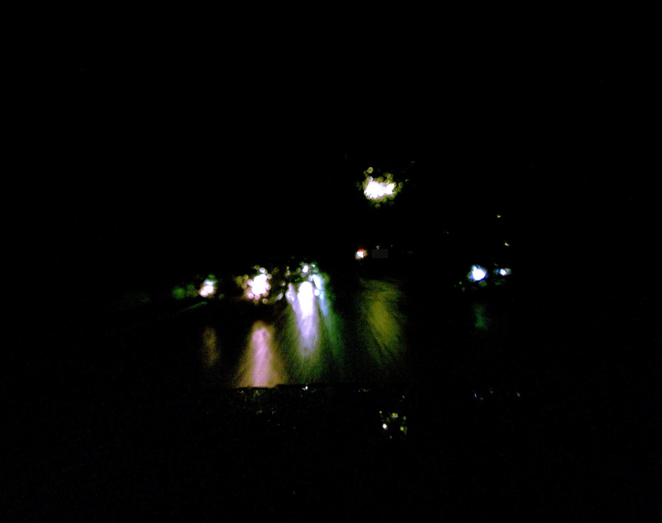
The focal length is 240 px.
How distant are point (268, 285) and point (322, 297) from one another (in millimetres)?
2978

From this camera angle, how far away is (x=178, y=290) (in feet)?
29.4

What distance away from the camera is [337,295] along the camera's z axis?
10534mm

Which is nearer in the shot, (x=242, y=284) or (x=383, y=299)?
(x=242, y=284)

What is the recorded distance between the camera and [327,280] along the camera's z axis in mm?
17695

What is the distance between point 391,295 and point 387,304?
1884 millimetres

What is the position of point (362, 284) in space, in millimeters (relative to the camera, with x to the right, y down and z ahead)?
(1855, 1368, 14213)

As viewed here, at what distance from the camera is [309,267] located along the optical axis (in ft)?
57.2

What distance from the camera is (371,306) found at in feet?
26.0

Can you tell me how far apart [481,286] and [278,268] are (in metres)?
7.47

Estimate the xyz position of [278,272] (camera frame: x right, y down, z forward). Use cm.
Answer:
(-198, 42, 901)

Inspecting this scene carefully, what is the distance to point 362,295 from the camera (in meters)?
10.3

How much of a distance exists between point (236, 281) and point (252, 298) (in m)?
0.74

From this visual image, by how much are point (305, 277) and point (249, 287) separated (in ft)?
34.9

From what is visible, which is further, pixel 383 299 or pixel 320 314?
pixel 383 299

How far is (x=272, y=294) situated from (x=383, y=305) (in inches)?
148

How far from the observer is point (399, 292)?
39.8 feet

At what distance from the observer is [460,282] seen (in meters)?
8.82

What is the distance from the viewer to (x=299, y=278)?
56.1 ft

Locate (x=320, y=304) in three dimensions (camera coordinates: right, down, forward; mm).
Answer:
(-358, 1549, 8604)
